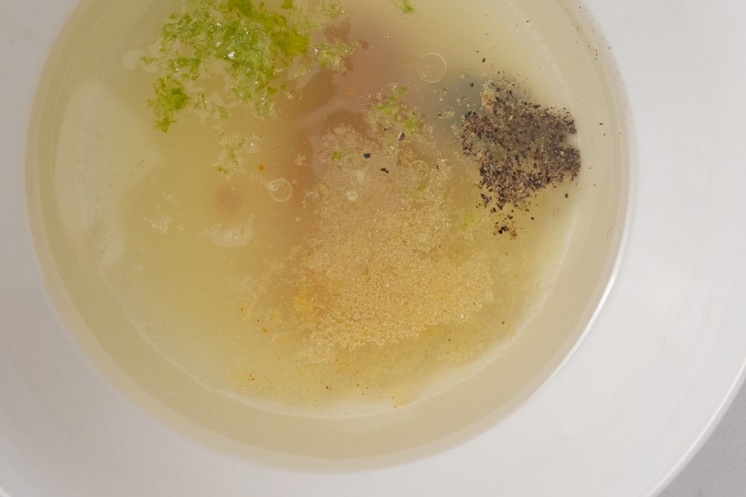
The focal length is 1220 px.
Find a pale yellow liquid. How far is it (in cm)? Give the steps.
Pixel: (324, 196)
Edges: (77, 335), (586, 24)
Size in pixels = √((586 - 77)² + (335 - 24)²) = 596 px
True size ≈ 16.2 cm
Depth = focal length × true size / size in pixels = 1220 × 16.2 / 596 = 33.2 cm
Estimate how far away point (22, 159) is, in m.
0.32
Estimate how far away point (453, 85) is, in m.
0.33
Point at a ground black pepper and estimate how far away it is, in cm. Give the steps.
Pixel: (517, 149)
Edges: (510, 83), (512, 231)
Size in pixels = √((512 - 510)² + (231 - 83)²) = 148 px
True size ≈ 4.1 cm
Depth = focal length × true size / size in pixels = 1220 × 4.1 / 148 = 33.8 cm
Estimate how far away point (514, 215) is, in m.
0.33
